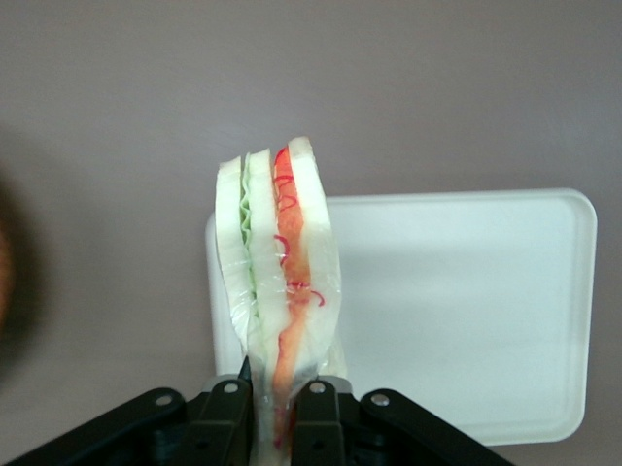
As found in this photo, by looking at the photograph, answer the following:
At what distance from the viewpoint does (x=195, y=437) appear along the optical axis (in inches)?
3.47

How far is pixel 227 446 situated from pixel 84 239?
341mm

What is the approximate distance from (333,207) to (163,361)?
230 millimetres

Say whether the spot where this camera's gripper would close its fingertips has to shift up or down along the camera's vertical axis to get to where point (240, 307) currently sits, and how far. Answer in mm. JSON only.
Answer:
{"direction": "up", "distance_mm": 26}

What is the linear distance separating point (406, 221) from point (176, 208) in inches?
8.76

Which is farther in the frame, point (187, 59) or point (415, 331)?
point (415, 331)

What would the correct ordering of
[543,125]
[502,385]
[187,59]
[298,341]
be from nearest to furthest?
[298,341], [187,59], [543,125], [502,385]

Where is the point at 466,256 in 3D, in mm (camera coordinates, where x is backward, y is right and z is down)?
(-376, 152, 19)

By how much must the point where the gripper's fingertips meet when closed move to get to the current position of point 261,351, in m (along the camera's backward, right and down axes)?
(0.029, -0.006, -0.012)

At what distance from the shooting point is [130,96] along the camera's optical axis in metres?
0.345

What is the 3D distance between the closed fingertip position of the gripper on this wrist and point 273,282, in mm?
39

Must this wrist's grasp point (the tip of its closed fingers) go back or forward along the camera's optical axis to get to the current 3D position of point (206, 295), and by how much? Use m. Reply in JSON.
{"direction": "forward", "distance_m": 0.208}

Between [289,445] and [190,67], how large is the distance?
0.334m

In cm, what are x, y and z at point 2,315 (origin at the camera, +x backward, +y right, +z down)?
(-35.7, -29.6, 7.3)

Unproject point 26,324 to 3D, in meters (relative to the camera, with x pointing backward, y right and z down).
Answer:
(-0.364, -0.279, 0.084)

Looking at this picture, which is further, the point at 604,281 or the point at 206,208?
the point at 604,281

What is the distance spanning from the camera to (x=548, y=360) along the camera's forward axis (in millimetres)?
394

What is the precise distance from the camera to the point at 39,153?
34.7 cm

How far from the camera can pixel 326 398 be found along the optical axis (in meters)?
0.112

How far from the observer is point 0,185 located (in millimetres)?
348

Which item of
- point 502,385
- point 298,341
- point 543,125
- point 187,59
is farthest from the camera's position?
point 502,385

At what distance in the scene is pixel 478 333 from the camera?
1.268 ft

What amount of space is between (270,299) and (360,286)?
24.0cm

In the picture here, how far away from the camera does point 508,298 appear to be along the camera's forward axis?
15.10 inches

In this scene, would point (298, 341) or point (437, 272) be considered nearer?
point (298, 341)

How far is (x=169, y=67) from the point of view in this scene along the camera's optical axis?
34.3 centimetres

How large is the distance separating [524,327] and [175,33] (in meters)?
0.445
